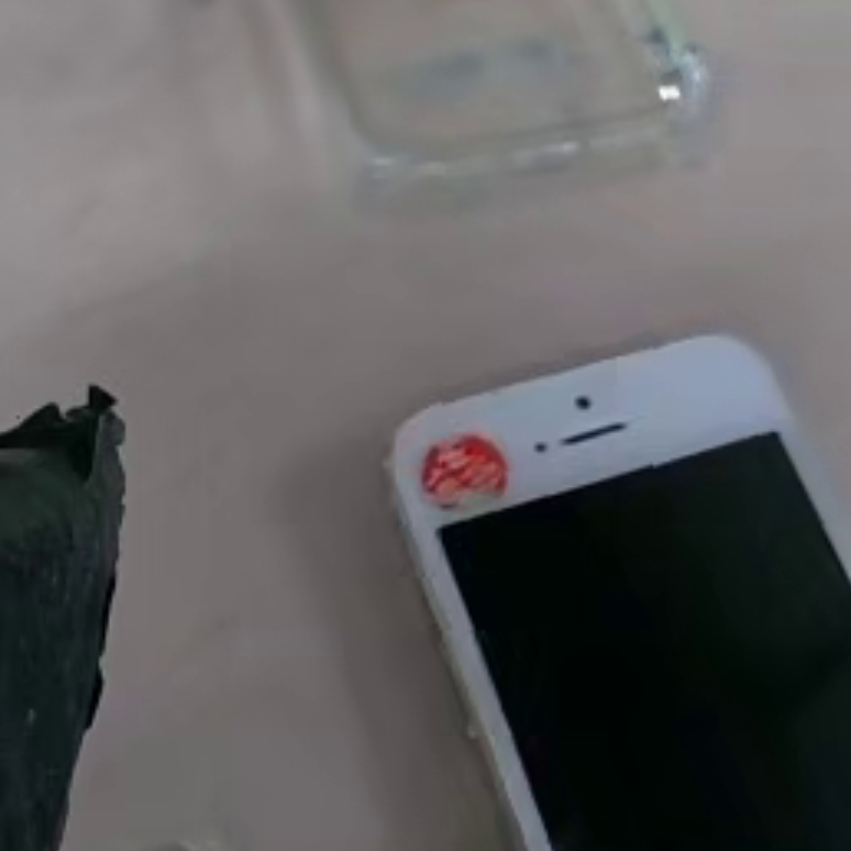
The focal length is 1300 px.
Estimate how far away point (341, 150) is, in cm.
19.5
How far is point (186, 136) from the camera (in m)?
0.194
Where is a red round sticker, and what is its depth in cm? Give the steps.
Pixel: (466, 466)
Endpoints: (423, 471), (506, 471)
Span in pixels = 506 − 423 = 83 px
Physical span ≈ 1.1 cm
Depth = focal length × physical span ÷ span in pixels = 1300 × 1.1 ÷ 83 = 17.2 cm
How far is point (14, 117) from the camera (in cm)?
19.2
